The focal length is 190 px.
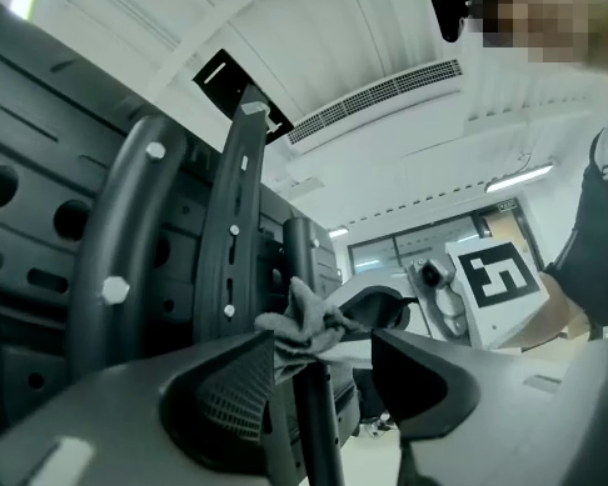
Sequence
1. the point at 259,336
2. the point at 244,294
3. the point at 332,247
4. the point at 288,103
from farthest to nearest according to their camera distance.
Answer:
1. the point at 288,103
2. the point at 332,247
3. the point at 244,294
4. the point at 259,336

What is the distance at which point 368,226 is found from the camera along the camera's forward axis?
11.979ft

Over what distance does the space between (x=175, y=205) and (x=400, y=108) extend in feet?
5.225

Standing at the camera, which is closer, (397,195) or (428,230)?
(397,195)

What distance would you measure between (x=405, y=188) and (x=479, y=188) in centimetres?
154.3

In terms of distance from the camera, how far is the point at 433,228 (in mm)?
3273

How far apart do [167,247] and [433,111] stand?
1765 millimetres

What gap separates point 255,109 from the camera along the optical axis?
31.3 cm

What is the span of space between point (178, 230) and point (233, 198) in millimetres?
85

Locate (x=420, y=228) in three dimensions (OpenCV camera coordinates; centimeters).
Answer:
(235.3, -30.4, 339.0)

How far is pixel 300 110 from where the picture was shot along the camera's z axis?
143.5 cm

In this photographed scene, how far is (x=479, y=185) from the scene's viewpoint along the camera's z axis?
97.71 inches

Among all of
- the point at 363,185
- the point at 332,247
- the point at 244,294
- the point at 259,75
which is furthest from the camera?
the point at 363,185

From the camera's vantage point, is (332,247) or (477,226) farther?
(477,226)

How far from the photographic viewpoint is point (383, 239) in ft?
12.326

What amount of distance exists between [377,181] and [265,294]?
2.613m

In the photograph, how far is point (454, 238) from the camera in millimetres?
3001

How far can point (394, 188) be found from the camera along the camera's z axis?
2.610m

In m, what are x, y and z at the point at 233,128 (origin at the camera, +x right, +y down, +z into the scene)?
(-0.112, -0.177, 0.260)

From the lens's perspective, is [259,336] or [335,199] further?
[335,199]

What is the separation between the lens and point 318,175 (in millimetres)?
1820

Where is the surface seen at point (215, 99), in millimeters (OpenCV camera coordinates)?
(-219, -343, 373)

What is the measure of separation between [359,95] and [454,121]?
87.0cm
